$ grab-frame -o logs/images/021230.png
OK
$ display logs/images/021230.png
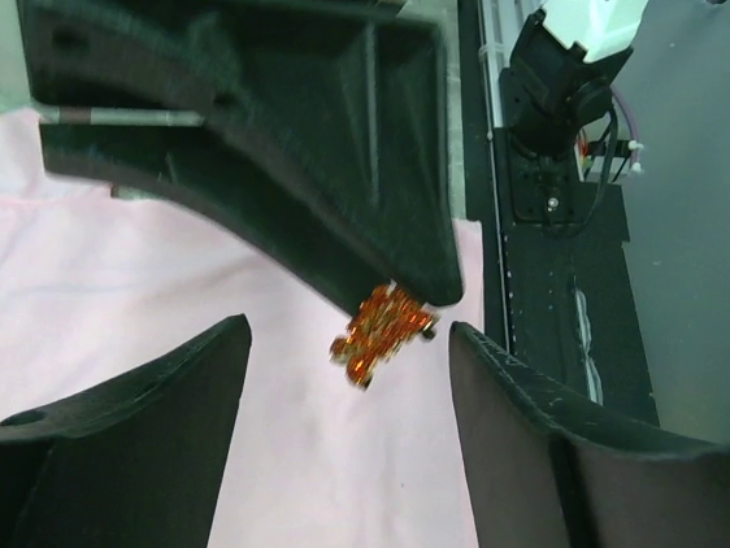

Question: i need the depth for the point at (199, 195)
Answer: about 159 mm

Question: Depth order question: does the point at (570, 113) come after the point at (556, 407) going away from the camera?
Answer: yes

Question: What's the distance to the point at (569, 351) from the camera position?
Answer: about 442 mm

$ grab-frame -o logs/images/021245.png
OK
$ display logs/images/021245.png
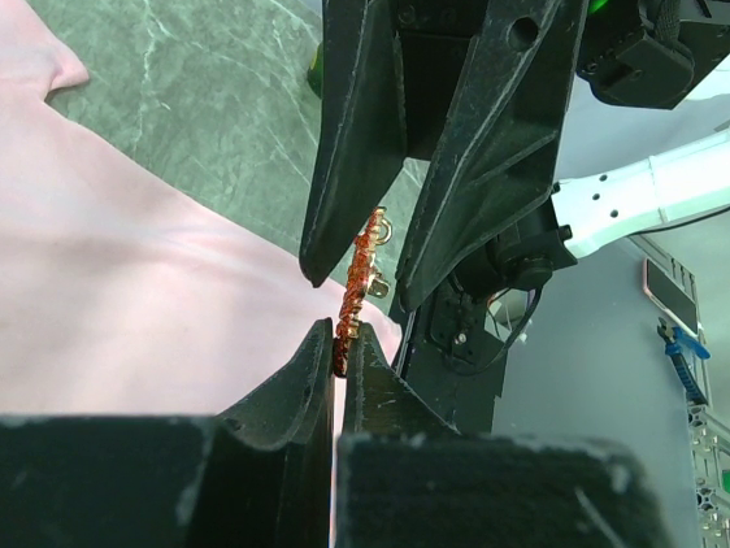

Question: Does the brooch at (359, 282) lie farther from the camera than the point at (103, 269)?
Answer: no

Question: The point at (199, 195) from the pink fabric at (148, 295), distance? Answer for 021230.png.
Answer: about 330 mm

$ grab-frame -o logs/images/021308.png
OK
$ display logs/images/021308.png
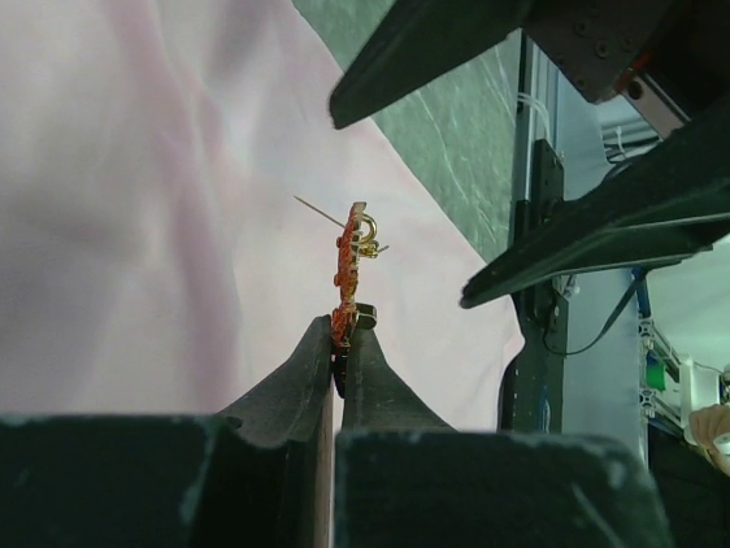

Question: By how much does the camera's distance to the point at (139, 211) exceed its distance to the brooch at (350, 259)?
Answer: about 69 mm

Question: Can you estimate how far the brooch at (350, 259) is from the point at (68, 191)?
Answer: about 113 mm

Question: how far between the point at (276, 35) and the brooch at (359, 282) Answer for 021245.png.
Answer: about 528 mm

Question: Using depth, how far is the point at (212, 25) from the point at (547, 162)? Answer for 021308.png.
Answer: about 413 mm

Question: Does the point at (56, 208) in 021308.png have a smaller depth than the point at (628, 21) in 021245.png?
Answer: yes

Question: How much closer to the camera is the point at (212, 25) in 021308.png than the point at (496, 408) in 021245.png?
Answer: 315 mm

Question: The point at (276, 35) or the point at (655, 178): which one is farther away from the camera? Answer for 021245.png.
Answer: the point at (276, 35)

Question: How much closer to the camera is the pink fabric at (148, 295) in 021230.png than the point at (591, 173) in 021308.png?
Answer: 248 mm

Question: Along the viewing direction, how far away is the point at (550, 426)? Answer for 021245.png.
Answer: about 579 mm

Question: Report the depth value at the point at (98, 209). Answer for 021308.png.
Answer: about 182 mm

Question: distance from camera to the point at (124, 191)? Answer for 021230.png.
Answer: about 500 mm

